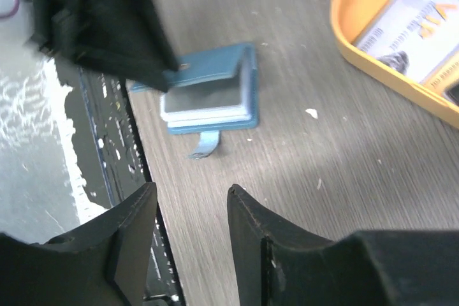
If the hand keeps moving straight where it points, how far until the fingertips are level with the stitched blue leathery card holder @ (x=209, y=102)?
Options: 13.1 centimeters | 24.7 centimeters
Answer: 13.1 centimeters
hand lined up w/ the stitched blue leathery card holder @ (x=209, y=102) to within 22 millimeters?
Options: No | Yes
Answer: No
